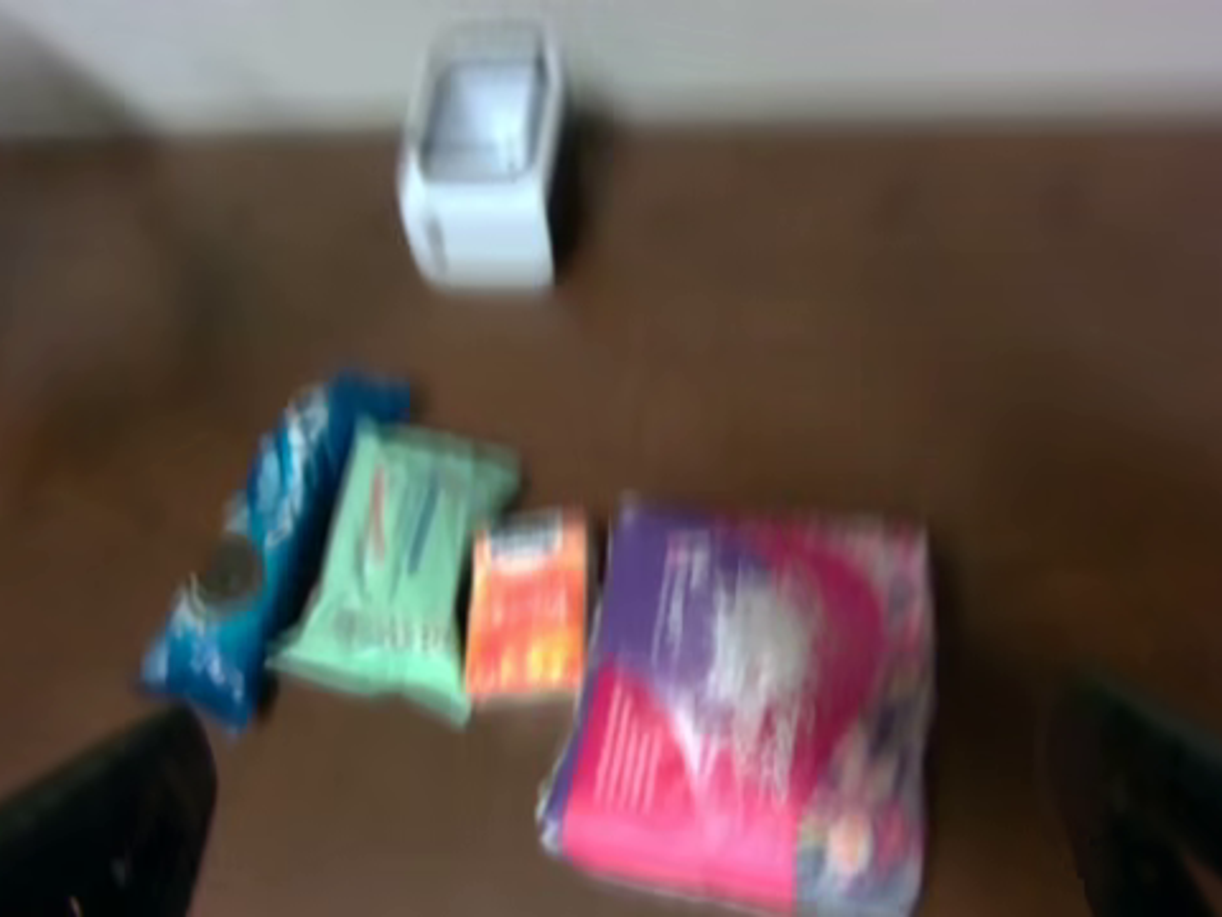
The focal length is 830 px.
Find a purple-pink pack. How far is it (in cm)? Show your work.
Location: (734, 790)
Edge pixels: (582, 701), (928, 720)
Size in pixels = sqrt((928 - 582)^2 + (720 - 701)^2) = 347 px
True size: about 11.4 cm
Distance from the camera = focal length * true size / size in pixels = 830 * 11.4 / 347 = 27.3 cm
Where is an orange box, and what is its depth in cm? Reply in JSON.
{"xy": [530, 556], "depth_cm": 35.1}
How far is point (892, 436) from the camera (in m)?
0.39
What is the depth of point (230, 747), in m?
0.36
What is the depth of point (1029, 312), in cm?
41.0
